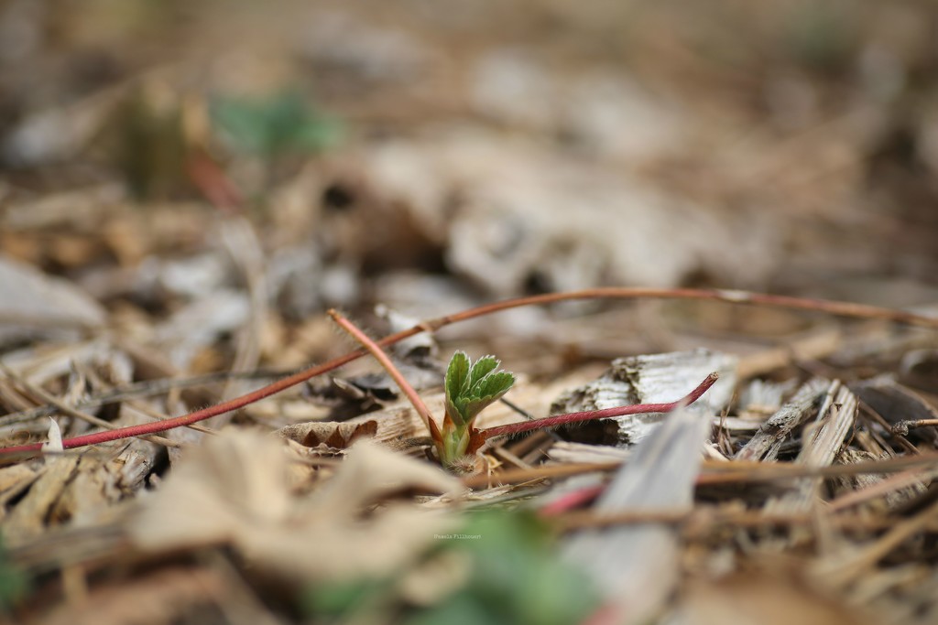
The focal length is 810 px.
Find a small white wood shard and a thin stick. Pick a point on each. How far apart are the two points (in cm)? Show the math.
Small white wood shard: at (648, 391), depth ~ 14.0 cm
Thin stick: at (603, 414), depth ~ 12.9 cm
Difference across the image ~ 1.0 cm
Depth difference = 14.0 - 12.9 = 1.1 cm
Distance = sqrt(difference across the image**2 + depth difference**2) = sqrt(1.0**2 + 1.1**2) = 1.5 cm
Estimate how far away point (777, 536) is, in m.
0.11
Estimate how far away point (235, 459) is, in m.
0.10
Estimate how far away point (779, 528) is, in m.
0.11
